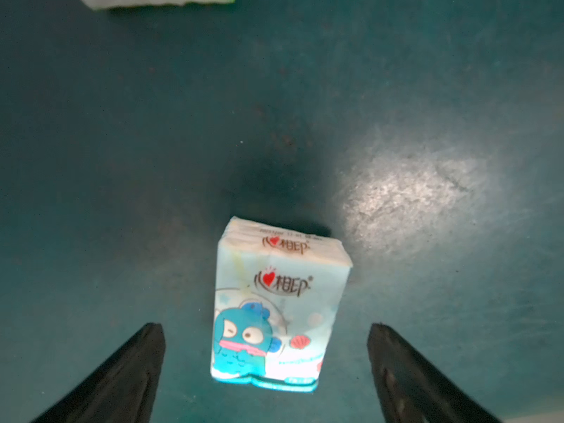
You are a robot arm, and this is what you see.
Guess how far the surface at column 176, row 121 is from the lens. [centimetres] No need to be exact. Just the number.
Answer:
10
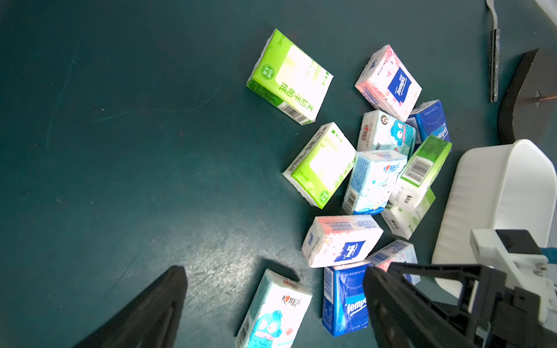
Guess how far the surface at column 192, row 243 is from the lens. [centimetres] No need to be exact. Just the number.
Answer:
18
